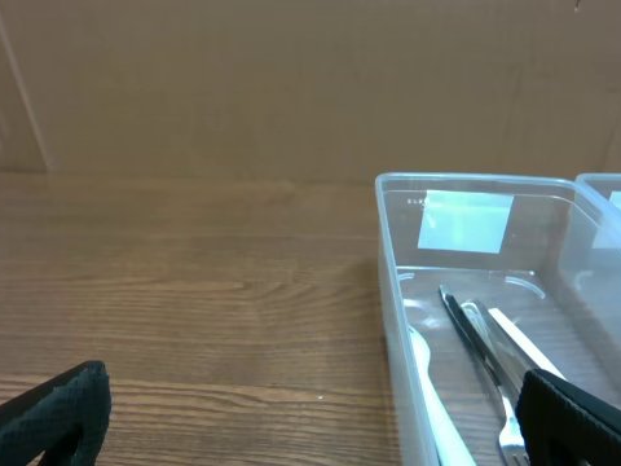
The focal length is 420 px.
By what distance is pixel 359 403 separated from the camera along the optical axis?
288mm

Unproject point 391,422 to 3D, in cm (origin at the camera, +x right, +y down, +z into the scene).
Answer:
(5.3, 12.5, 27.5)

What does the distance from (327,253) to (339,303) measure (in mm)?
84

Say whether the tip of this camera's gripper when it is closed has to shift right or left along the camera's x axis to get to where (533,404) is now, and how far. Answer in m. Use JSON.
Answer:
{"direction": "right", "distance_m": 0.047}

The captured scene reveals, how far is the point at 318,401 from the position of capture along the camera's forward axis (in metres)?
0.289

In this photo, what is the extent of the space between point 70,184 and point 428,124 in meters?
0.512

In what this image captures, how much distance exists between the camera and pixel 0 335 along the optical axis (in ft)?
1.120

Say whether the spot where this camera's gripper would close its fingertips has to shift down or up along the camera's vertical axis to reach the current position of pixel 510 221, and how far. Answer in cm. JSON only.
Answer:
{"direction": "up", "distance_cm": 4.4}

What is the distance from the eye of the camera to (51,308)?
372mm

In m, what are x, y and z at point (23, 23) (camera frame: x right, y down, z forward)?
(-0.361, -0.263, 0.532)

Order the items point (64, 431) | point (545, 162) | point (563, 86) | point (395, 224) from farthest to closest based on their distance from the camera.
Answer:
point (545, 162), point (563, 86), point (395, 224), point (64, 431)

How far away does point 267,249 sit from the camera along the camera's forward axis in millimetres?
460

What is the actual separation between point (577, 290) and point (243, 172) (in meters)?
0.441

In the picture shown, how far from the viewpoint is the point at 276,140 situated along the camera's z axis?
59.1 centimetres

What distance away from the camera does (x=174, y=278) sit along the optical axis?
1.350ft

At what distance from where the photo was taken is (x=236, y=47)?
53.2 centimetres

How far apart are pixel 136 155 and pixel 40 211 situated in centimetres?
14.7

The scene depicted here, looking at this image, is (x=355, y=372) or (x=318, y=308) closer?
(x=355, y=372)

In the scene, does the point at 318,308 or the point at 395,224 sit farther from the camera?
the point at 395,224

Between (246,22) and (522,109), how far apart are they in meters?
0.374

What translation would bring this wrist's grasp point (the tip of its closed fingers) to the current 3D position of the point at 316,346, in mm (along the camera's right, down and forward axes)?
(4, 56, 239)

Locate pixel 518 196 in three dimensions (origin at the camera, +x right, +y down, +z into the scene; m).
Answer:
(0.192, -0.034, 0.384)

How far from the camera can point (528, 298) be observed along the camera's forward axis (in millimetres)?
386

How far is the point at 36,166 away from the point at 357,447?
0.620 metres

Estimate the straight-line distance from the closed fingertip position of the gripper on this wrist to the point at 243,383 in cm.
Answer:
22.5

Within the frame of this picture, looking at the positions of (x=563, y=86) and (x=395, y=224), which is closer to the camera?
(x=395, y=224)

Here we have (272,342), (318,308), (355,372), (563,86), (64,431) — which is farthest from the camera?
(563,86)
